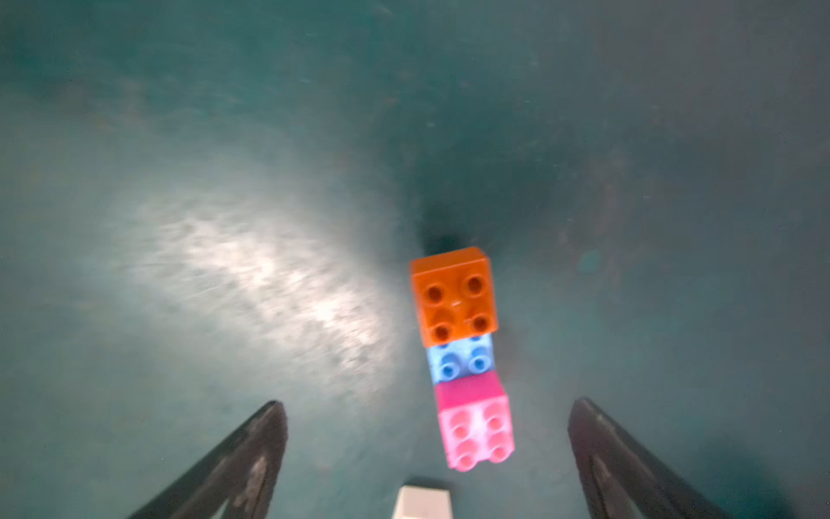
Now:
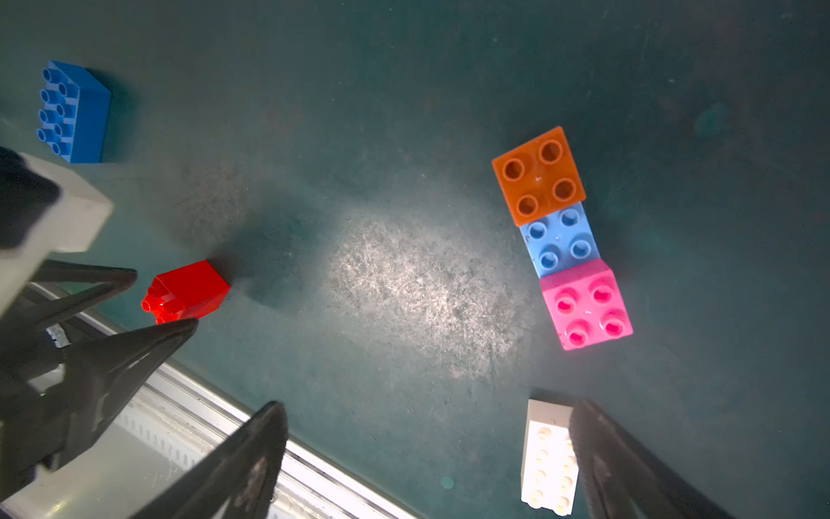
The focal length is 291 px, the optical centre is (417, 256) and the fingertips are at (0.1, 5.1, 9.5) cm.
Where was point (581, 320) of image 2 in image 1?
[472, 442]
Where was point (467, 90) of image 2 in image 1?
[390, 165]
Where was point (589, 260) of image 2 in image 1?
[485, 372]
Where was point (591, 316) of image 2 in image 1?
[482, 440]
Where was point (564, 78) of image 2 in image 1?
[489, 189]
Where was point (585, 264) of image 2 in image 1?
[481, 377]
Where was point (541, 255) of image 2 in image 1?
[442, 365]
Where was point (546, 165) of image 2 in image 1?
[469, 298]
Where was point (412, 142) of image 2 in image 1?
[317, 201]
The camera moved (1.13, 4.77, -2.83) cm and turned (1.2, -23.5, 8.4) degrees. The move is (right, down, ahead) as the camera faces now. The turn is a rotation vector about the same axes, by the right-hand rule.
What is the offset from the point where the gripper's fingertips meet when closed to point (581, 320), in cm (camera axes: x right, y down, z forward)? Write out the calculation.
In image 1: (472, 442)
Lens distortion: small
With the camera's turn undone = (472, 442) rotated by (-1.2, 23.5, -8.4) degrees = (653, 470)
Shift in y = 470 - 320 = 150 px
Pixels from centre = 470 - 256 = 214 px
Depth = (focal length · move down - pixels from centre · move ahead) / shift = (291 · 4.77 - 214 · (-2.83)) / 150 = (1388.07 - (-605.62)) / 150 = 1993.69 / 150 = 13.3 cm
Right of the camera ≈ 7.5 cm
Down from the camera ≈ 2.7 cm
Offset = (right, down, depth) - fingertips = (7.5, 2.7, 13.3) - (0.1, 5.1, 9.5) = (7.4, -2.4, 3.8) cm
If I closed now, would that point be between the fingertips? no
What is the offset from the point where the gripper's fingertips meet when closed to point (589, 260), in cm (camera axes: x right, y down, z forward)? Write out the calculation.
In image 1: (485, 372)
Lens distortion: small
With the camera's turn undone = (485, 372) rotated by (-1.2, 23.5, -8.4) degrees = (658, 383)
Shift in y = 383 - 260 = 123 px
Pixels from centre = 383 - 256 = 127 px
Depth = (focal length · move down - pixels from centre · move ahead) / shift = (291 · 4.77 - 127 · (-2.83)) / 123 = (1388.07 - (-359.41)) / 123 = 1747.48 / 123 = 14.2 cm
Right of the camera = (x - centre x) · depth / focal length = (589 - 417) · 14.2 / 291 = 8.4 cm
Down from the camera = (y - centre y) · depth / focal length = (260 - 256) · 14.2 / 291 = 0.2 cm
Offset = (right, down, depth) - fingertips = (8.4, 0.2, 14.2) - (0.1, 5.1, 9.5) = (8.3, -4.9, 4.7) cm
If I closed now, would that point be between the fingertips? no
